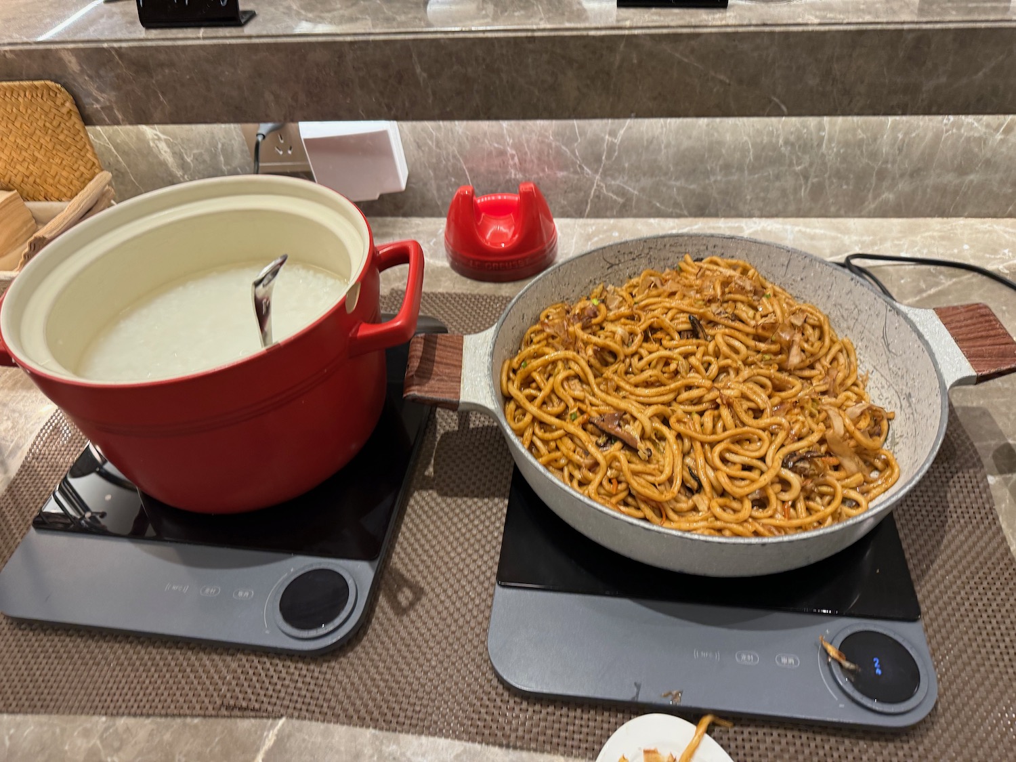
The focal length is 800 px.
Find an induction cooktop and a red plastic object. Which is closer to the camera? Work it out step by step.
Induction cooktop: at (707, 628), depth ≈ 54.6 cm
Red plastic object: at (500, 234), depth ≈ 83.9 cm
Depths: 54.6 < 83.9
Answer: induction cooktop
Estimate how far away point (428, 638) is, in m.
0.561
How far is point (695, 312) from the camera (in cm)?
67.4
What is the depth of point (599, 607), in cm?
56.0
